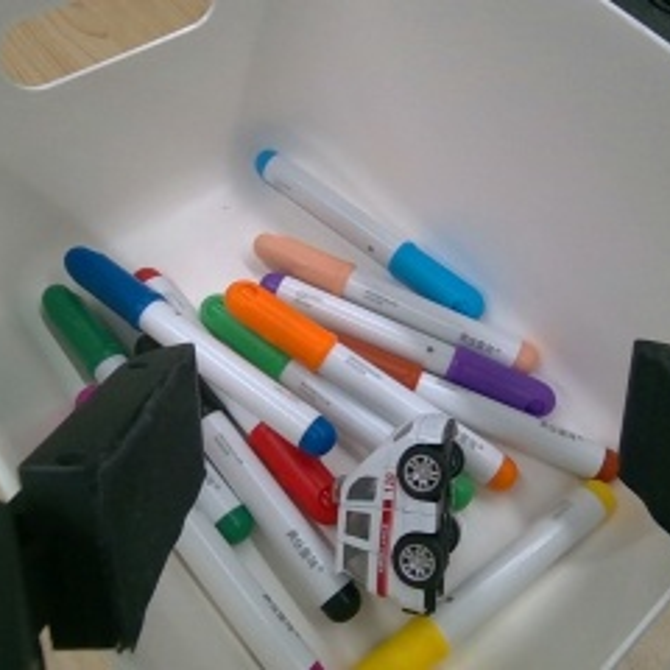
### Looking at the picture, what's the actual width of the toy car at (x=397, y=526), in meters? Digits only.
0.038

### Estimate the camera's range to the white bin at (x=509, y=121). (in meters) Digits only.
0.212

